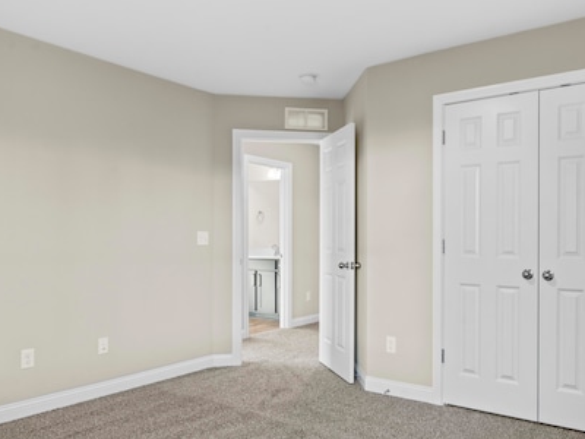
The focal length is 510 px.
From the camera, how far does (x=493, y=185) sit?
3.24m

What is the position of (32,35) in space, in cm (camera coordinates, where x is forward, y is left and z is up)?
(352, 170, 120)

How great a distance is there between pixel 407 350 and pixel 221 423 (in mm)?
1400

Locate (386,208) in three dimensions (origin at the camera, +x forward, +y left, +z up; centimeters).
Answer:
(377, -71, 8)

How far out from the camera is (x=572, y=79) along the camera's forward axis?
2.96 meters

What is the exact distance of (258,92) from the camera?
4.71 meters

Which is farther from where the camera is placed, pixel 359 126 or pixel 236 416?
pixel 359 126

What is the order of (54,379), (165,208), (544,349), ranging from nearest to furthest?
(544,349) → (54,379) → (165,208)

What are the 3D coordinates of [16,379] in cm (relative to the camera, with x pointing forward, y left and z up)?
(341, 179, -105)

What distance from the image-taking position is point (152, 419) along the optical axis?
3.30 m

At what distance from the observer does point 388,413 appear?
3.28 metres

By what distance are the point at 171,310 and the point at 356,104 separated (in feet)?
7.68

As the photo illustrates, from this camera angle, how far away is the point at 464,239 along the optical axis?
3.36 meters

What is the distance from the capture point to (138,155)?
165 inches

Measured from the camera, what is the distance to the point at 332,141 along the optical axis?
448 centimetres

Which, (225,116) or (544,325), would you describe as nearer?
(544,325)

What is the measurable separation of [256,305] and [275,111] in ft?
10.7

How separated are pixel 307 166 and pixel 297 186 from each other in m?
0.34

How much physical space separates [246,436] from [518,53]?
2.92 meters

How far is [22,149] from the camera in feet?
11.5

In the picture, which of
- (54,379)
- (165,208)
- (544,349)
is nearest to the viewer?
(544,349)

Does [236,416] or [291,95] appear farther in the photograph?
[291,95]

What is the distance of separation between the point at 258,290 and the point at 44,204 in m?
3.90
